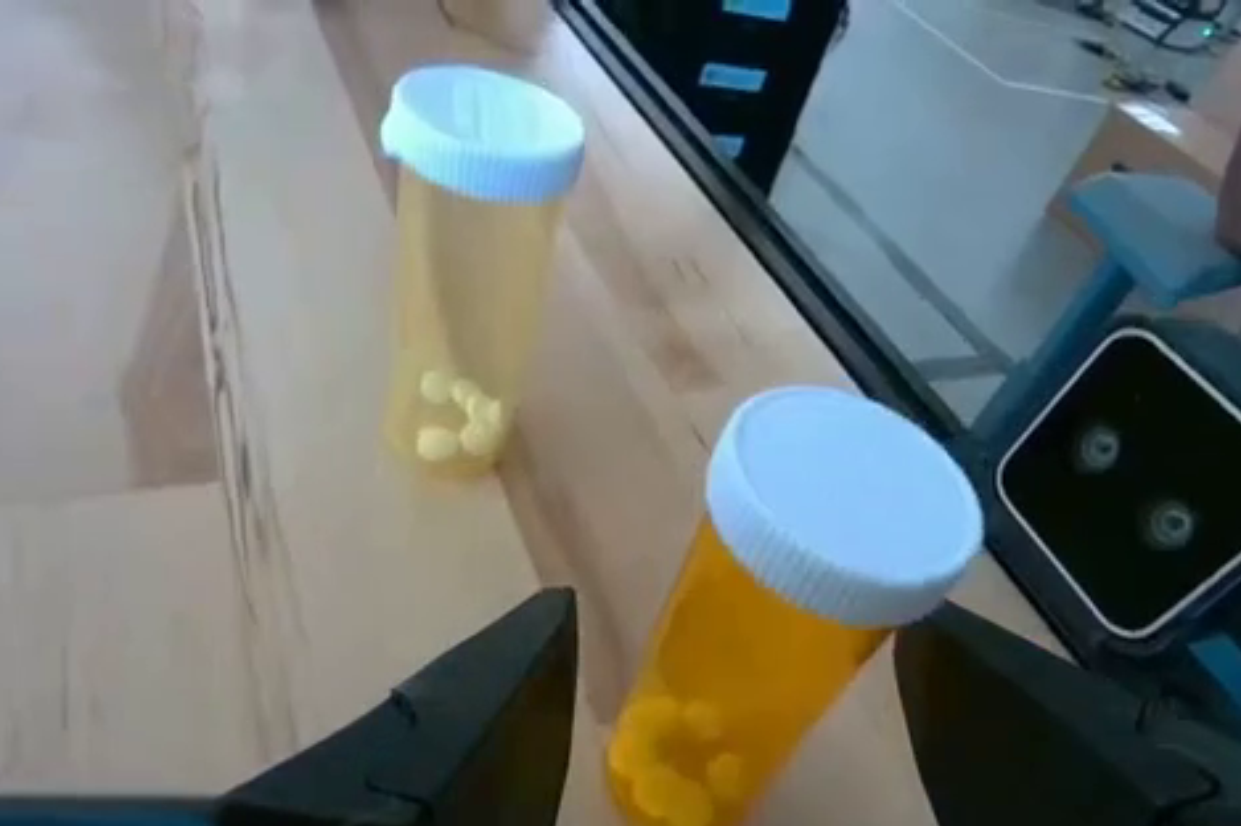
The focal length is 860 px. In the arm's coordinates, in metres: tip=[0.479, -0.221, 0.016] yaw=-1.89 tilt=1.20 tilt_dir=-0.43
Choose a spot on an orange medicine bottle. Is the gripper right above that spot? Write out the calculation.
Orange medicine bottle: pixel (837, 538)
Where the gripper would land: (754, 632)
Gap right in the picture ~ -0.006 m (measured parallel to the ground, though from here the point appears right of the landing spot)
Gap up in the picture ~ -0.018 m (measured parallel to the ground, though from here the point appears above the landing spot)
Picture right, in the arm's axes = (cos(yaw), sin(yaw)) = (cos(-1.89), sin(-1.89)) = (-0.314, -0.949)
Picture up, in the arm's axes = (-sin(yaw), cos(yaw)) = (0.949, -0.314)
Move = gap right * picture right + gap up * picture up = -0.006 * (-0.314, -0.949) + (-0.018) * (0.949, -0.314) = (-0.015, 0.011) m
Goal = tip + move = (0.479, -0.221) + (-0.015, 0.011) = (0.464, -0.210) m
Distance to move = sqrt((-0.015)**2 + 0.011**2) = 0.019 m
Lined up (within 0.02 m)? 0.019 < 0.02, so yes
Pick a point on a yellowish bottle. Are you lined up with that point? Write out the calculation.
Yellowish bottle: pixel (485, 136)
Where the gripper would land: (754, 632)
Gap right in the picture ~ -0.046 m
Gap up in the picture ~ 0.046 m
Picture right, in the arm's axes = (cos(yaw), sin(yaw)) = (cos(-1.89), sin(-1.89)) = (-0.314, -0.949)
Picture up, in the arm's axes = (-sin(yaw), cos(yaw)) = (0.949, -0.314)
Move = gap right * picture right + gap up * picture up = -0.046 * (-0.314, -0.949) + 0.046 * (0.949, -0.314) = (0.058, 0.029) m
Goal = tip + move = (0.479, -0.221) + (0.058, 0.029) = (0.537, -0.192) m
Distance to move = sqrt(0.058**2 + 0.029**2) = 0.065 m
Lined up (within 0.02 m)? 0.065 >= 0.02, so no
